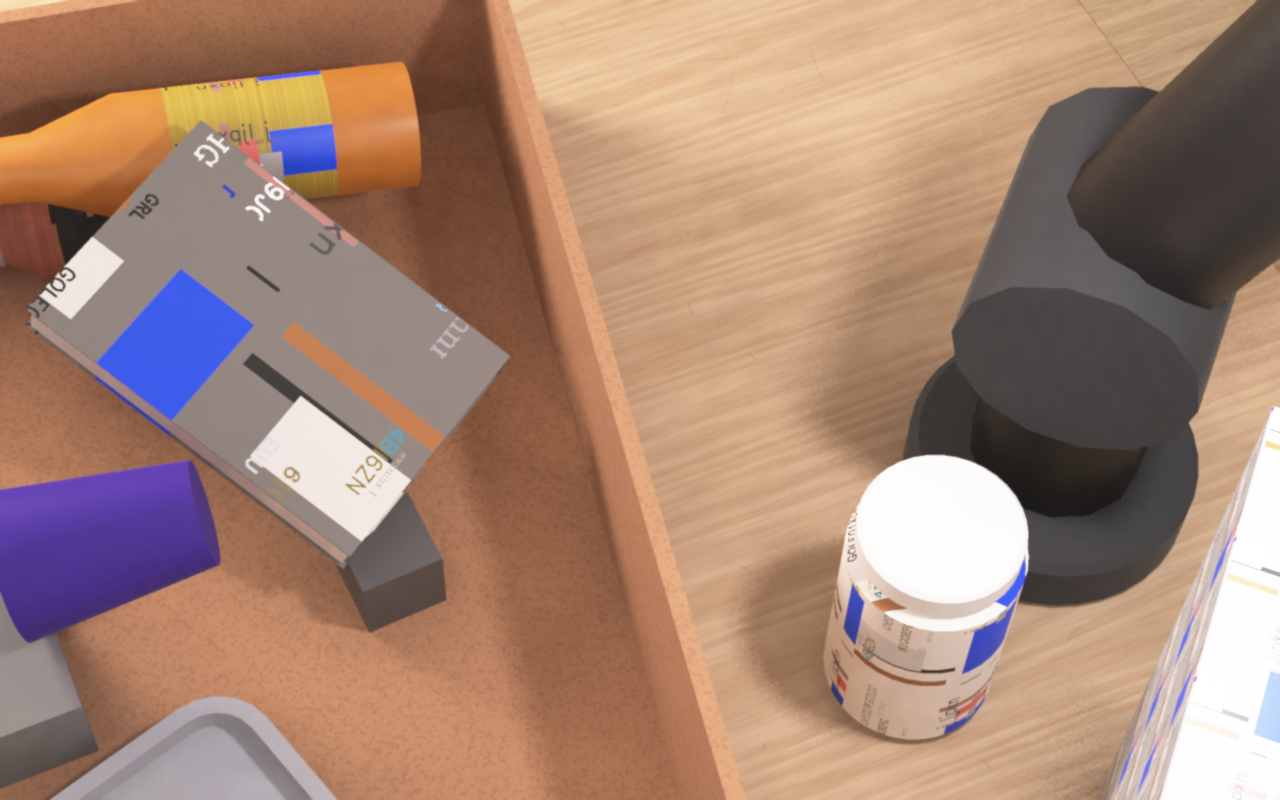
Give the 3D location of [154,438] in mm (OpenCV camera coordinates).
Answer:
(-230, 18, 1114)

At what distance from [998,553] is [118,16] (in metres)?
0.491

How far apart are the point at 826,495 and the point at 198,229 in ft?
1.033

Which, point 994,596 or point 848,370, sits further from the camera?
point 848,370

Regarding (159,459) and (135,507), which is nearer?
(135,507)

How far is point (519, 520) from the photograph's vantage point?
109.4 cm

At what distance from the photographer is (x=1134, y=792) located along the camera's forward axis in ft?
2.724

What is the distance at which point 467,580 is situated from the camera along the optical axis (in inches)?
42.37

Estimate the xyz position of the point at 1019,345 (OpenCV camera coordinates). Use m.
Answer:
(0.152, -0.022, 0.944)

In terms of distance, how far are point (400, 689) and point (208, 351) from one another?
17.2 cm

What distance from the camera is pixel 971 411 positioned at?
1095 millimetres

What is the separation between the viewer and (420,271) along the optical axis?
117.2 centimetres

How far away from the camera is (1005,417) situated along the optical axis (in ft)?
3.373

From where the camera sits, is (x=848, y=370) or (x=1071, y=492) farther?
(x=848, y=370)

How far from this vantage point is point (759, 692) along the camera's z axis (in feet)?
3.450

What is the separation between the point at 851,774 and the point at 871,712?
0.030 metres

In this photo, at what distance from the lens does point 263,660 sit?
105.1 centimetres
